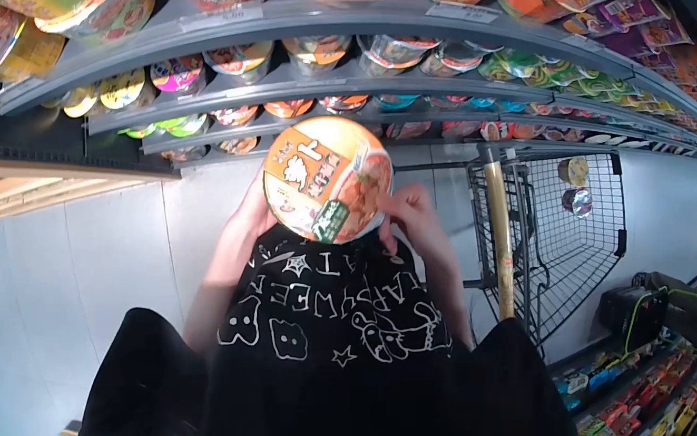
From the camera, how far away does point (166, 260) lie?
1.209 meters

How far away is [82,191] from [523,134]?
190.7cm

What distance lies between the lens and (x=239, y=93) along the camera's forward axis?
23.86 inches

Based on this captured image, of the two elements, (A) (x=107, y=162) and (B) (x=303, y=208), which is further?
(A) (x=107, y=162)

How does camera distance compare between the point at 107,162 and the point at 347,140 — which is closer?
the point at 347,140

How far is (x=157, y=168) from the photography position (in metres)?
0.996

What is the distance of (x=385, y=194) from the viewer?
13.31 inches

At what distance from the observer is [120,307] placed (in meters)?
1.159

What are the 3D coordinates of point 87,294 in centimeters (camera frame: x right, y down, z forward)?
(-116.9, 34.2, 108.1)

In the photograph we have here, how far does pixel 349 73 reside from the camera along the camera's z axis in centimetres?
62.0

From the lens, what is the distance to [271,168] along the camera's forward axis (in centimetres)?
32.0

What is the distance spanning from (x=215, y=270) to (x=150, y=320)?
0.371ft

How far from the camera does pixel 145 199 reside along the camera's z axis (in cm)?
117.6

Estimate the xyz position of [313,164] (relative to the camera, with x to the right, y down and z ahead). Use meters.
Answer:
(-0.035, -0.055, 0.330)

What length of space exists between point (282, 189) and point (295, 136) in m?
0.058

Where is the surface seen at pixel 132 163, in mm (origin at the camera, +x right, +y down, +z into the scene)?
(-630, -171, 797)

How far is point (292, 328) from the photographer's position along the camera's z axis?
0.840 feet

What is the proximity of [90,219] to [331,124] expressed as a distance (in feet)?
4.499

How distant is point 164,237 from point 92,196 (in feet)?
1.334

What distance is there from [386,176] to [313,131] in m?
0.090
